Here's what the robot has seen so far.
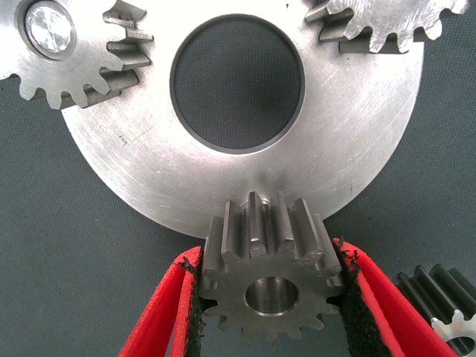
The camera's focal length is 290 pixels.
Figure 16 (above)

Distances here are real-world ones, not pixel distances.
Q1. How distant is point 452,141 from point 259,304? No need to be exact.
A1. 11 cm

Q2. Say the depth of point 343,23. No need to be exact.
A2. 8 cm

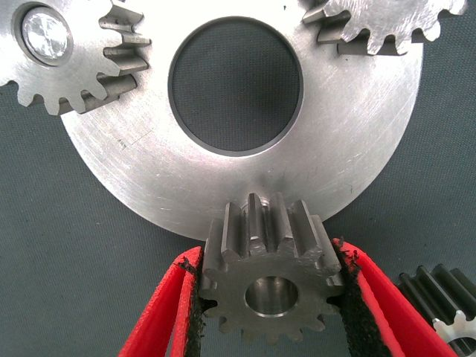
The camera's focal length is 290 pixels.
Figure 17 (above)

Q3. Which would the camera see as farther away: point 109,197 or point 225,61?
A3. point 109,197

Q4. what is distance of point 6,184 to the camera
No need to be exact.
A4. 13 cm

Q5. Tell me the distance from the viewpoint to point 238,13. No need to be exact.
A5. 10 cm

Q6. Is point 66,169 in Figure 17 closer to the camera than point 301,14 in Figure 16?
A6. no

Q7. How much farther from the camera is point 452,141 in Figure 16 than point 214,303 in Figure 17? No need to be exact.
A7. 4 cm

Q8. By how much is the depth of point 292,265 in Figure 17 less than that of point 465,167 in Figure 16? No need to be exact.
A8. 6 cm

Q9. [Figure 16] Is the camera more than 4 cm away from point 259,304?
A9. yes

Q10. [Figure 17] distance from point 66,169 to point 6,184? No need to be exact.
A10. 3 cm

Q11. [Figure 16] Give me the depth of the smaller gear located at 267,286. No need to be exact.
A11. 9 cm

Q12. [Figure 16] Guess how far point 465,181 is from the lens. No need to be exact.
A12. 13 cm

